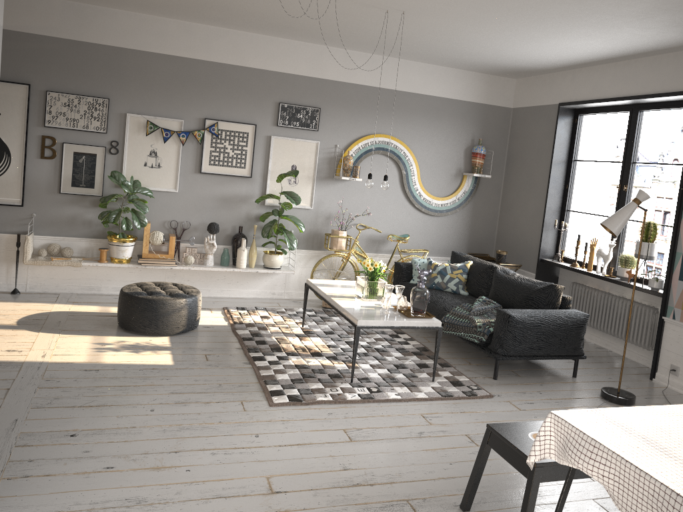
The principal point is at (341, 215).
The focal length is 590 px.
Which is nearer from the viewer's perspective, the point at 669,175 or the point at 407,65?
the point at 407,65

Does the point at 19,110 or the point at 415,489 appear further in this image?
the point at 19,110

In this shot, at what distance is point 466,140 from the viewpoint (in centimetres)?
759

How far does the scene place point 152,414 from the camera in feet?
11.9

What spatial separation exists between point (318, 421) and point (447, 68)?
501cm

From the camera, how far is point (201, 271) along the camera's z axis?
6.69 meters

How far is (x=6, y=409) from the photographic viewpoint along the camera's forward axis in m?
3.50

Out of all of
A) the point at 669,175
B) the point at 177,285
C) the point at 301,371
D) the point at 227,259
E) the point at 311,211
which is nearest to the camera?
the point at 301,371

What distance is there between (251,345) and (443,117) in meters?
3.93

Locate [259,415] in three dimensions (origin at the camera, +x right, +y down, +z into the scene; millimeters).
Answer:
(-523, 1280, 3775)

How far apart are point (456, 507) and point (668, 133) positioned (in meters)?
45.9

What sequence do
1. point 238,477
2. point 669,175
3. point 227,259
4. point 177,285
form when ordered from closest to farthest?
point 238,477 < point 177,285 < point 227,259 < point 669,175

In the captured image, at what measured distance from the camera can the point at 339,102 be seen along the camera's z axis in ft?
22.9

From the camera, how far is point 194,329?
5431 mm

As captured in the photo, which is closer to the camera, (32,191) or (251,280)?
(32,191)

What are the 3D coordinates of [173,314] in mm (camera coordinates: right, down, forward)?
(-1459, 859, 5134)

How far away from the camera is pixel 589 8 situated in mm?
4399

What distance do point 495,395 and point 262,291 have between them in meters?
3.20

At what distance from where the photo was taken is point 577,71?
665 centimetres

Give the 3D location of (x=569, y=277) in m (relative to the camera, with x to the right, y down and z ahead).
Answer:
(2.68, 0.72, 6.92)

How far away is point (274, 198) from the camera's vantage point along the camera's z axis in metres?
6.67

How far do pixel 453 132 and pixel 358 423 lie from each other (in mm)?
4594

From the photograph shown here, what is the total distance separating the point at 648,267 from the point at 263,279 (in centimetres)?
4295
